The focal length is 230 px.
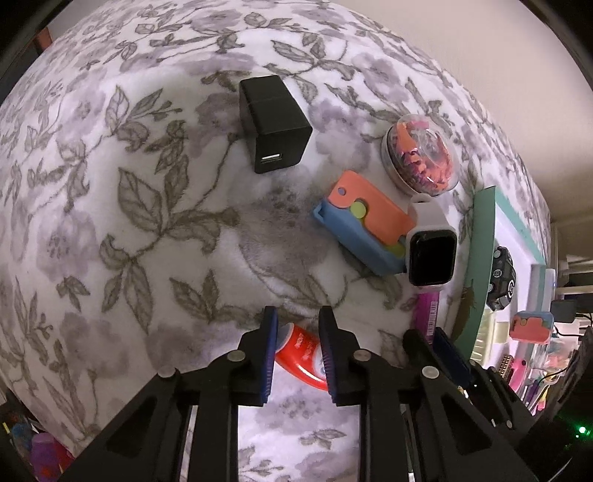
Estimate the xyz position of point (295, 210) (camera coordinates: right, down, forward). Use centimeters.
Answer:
(0.0, -2.8, 14.2)

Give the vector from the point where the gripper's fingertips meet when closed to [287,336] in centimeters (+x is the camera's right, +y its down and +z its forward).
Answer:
(-0.4, 0.9, -1.3)

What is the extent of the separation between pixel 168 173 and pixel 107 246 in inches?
2.51

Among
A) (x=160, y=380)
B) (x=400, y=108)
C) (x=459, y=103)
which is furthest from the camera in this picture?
(x=459, y=103)

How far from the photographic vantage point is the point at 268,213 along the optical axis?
0.451ft

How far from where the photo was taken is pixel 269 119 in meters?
0.10

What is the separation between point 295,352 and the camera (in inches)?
4.45

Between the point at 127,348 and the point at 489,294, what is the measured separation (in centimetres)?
31.3

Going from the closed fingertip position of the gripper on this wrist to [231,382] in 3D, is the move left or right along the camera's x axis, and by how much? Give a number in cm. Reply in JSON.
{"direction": "left", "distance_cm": 2.2}

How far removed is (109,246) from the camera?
11.2cm

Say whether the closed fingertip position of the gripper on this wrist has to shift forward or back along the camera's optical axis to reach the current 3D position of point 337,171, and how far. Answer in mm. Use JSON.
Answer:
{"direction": "forward", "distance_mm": 21}

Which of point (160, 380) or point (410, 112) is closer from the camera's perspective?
point (160, 380)

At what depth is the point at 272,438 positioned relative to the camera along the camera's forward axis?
0.12m

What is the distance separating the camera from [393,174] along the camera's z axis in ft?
0.52

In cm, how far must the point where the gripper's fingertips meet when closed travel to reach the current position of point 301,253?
3.8

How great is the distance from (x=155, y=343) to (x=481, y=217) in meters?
0.29

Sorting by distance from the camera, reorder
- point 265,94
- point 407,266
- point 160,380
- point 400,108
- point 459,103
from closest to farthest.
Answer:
point 160,380 → point 265,94 → point 407,266 → point 400,108 → point 459,103

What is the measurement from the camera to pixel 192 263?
12.5 centimetres

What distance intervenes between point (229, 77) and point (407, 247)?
0.18 m

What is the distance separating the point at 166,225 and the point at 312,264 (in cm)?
9.4

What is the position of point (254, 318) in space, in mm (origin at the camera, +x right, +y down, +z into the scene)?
(-24, 38, 130)

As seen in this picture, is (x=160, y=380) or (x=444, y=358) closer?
(x=160, y=380)

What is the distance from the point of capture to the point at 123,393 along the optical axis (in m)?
0.10

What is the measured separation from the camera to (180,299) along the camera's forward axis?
121 millimetres

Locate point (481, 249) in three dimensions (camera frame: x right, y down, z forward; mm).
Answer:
(174, -6, 161)

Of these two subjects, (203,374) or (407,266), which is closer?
(203,374)

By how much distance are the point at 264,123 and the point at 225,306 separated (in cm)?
10.2
